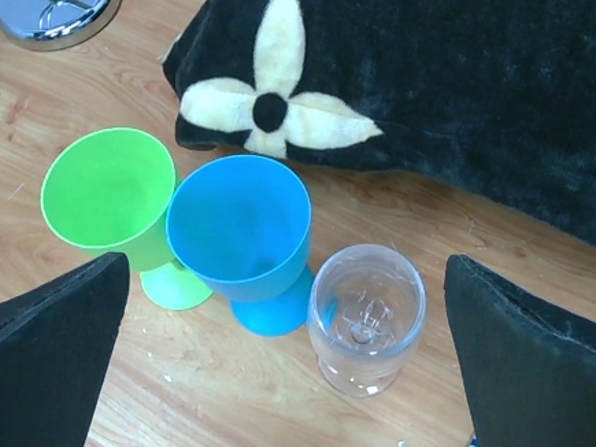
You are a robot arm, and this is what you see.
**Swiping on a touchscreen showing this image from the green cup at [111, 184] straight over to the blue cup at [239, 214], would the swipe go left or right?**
right

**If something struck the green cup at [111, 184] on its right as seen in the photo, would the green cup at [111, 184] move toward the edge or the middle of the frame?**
the edge

